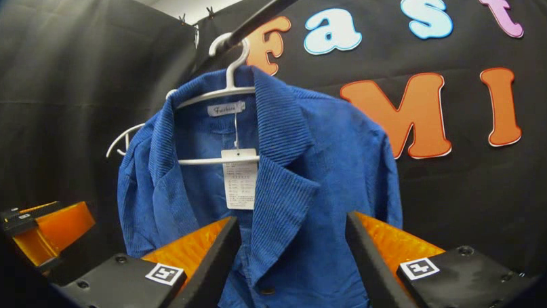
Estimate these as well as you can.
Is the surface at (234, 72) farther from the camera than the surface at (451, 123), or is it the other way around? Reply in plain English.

The more distant is the surface at (451, 123).

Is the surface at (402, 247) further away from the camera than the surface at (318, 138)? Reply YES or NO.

NO

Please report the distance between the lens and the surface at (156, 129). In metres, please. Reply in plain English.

Roughly 0.225 m.

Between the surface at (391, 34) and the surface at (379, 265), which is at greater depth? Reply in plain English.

The surface at (391, 34) is further.

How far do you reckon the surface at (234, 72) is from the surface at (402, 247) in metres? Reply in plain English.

It comes to 0.261 m.

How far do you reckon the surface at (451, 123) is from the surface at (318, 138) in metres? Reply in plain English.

Roughly 0.629 m.

